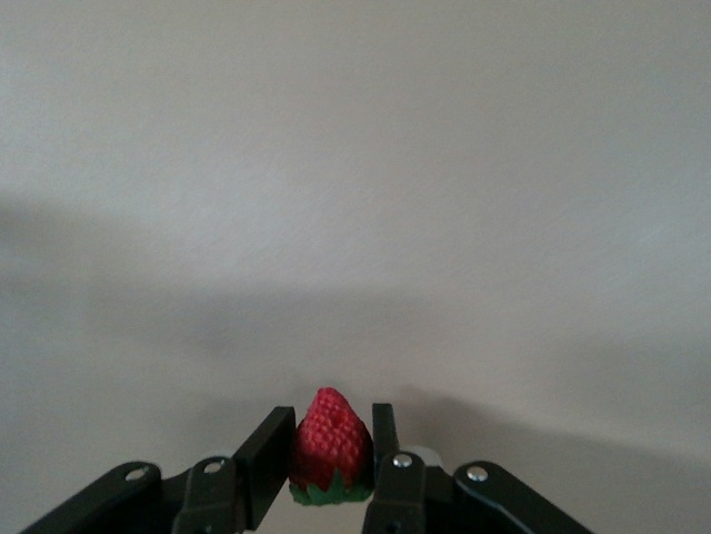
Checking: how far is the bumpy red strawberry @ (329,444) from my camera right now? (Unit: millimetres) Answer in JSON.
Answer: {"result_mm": 129}
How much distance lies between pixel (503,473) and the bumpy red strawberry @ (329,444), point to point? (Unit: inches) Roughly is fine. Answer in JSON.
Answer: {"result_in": 2}
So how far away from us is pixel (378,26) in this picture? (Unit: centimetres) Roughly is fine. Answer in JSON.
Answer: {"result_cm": 21}
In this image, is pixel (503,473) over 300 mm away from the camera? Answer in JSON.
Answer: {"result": false}
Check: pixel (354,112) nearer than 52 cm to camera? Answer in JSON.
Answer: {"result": true}
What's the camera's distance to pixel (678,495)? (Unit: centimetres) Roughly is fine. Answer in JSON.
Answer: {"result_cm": 16}
